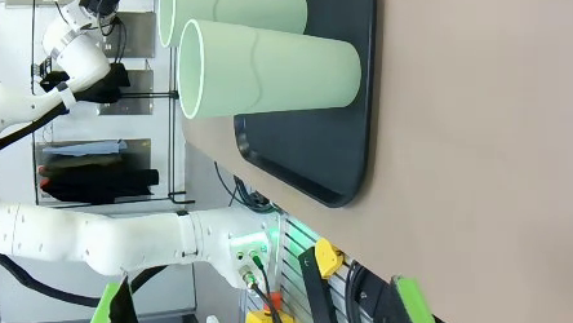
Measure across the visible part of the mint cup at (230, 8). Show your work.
Real span ≈ 17.2 cm
Opposite edges: (158, 8), (306, 8)
Span in pixels = 306 - 158 = 148 px
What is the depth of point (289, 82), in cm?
40.1
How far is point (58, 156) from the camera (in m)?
3.84
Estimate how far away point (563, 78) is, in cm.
23.6
